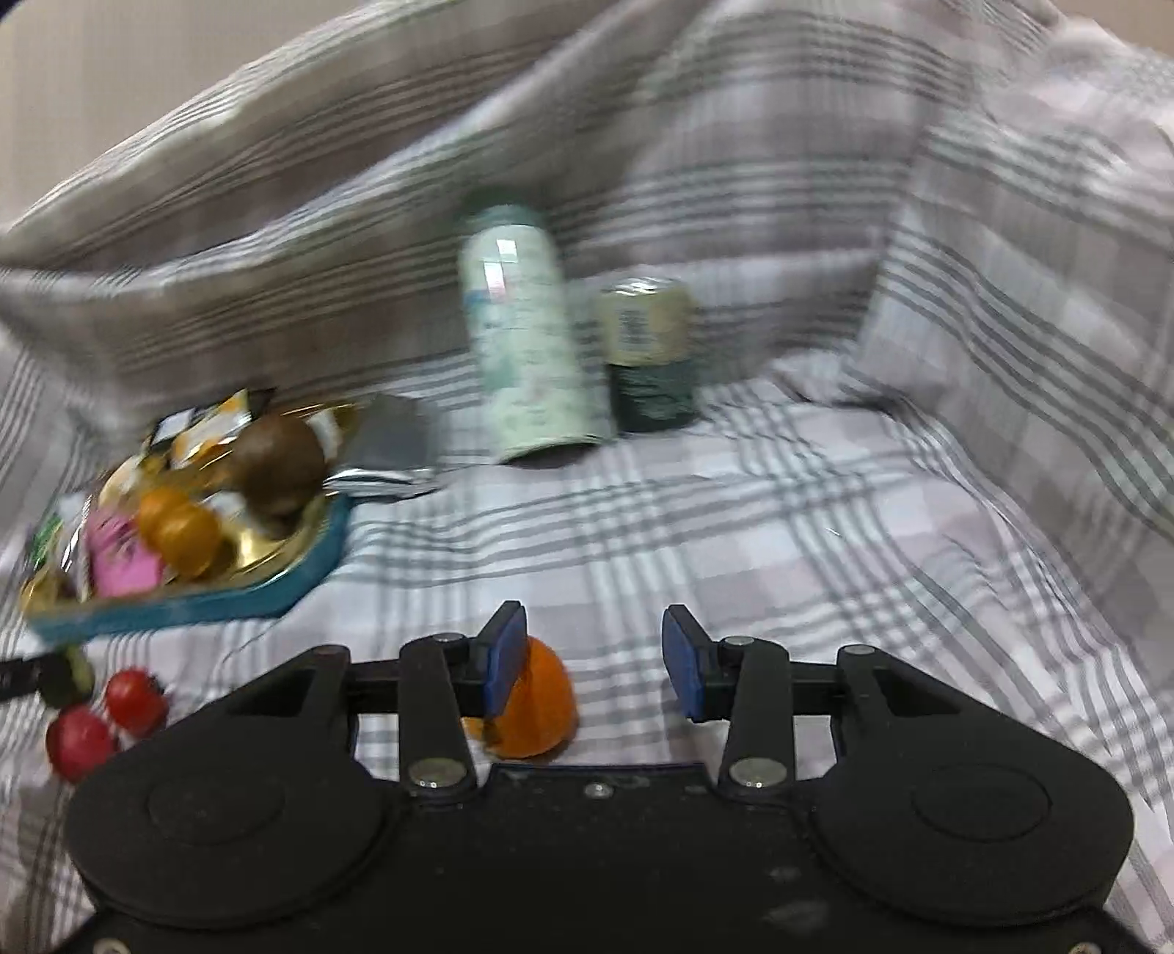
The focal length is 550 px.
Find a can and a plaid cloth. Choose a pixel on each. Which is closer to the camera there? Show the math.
Can: pixel (646, 312), depth ~ 31.4 cm
Plaid cloth: pixel (915, 210), depth ~ 26.8 cm
Depths: 26.8 < 31.4
Closer: plaid cloth
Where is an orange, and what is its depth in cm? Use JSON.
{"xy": [189, 534], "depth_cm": 21.3}
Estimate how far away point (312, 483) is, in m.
0.28
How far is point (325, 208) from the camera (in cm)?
29.9
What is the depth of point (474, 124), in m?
0.28
